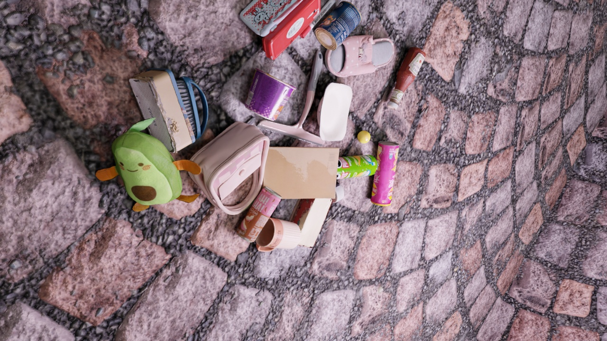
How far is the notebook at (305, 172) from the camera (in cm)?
120.4
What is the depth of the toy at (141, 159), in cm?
90.2
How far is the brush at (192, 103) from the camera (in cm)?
96.9
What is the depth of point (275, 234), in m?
1.190
